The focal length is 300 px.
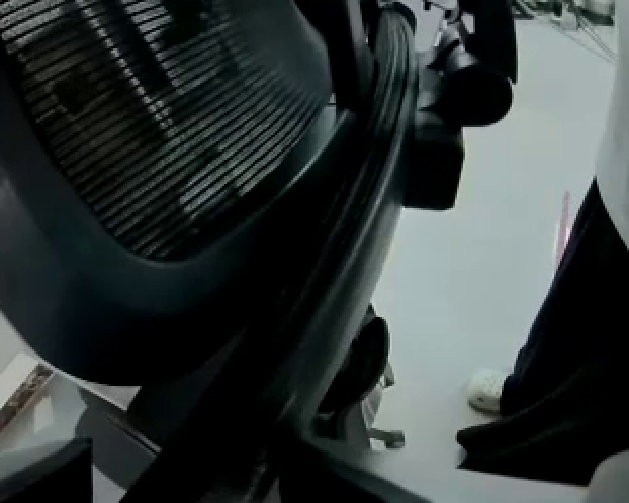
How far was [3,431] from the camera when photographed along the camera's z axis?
722mm

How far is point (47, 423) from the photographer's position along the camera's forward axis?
29.70 inches

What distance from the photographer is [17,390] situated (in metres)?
0.788

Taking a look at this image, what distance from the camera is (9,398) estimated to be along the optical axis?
0.753m
